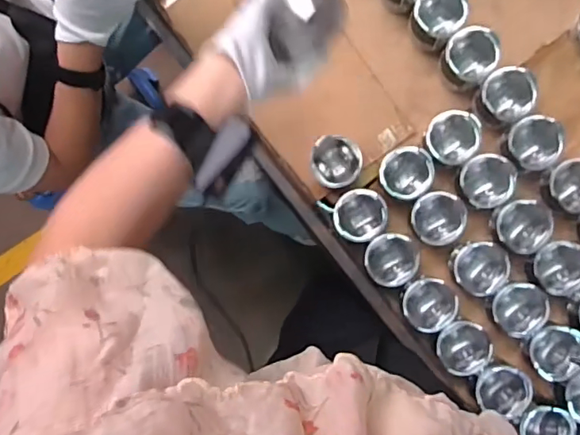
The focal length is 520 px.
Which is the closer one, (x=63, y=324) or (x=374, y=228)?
(x=63, y=324)

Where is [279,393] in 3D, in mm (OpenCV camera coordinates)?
(-6, 94, 277)

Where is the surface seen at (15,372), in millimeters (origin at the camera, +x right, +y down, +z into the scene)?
(-146, 82, 275)

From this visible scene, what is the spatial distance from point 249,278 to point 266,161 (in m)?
0.702

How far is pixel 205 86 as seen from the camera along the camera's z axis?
0.470m

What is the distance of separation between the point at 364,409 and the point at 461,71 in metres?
0.703

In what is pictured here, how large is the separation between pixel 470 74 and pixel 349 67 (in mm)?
199

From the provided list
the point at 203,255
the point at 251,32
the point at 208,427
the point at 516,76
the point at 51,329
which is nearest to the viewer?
the point at 208,427

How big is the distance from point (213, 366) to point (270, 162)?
0.541 metres

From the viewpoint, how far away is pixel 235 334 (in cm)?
78.6

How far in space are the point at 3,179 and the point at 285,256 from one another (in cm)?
91.1

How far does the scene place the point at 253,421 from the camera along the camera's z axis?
25.3 cm

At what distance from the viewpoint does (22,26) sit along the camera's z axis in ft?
2.476

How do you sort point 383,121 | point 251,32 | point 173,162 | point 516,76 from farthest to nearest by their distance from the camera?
point 383,121, point 516,76, point 251,32, point 173,162

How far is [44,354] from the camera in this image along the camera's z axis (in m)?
0.285

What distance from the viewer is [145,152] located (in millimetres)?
435

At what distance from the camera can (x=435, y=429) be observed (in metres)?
0.289

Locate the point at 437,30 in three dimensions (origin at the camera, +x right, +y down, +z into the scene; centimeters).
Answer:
(23.7, -30.0, 83.2)

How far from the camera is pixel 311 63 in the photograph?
1.861 feet

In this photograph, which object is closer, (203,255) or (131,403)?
(131,403)

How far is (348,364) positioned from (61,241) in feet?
0.770

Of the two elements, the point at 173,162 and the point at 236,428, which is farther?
the point at 173,162

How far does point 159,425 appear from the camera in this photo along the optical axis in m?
0.221
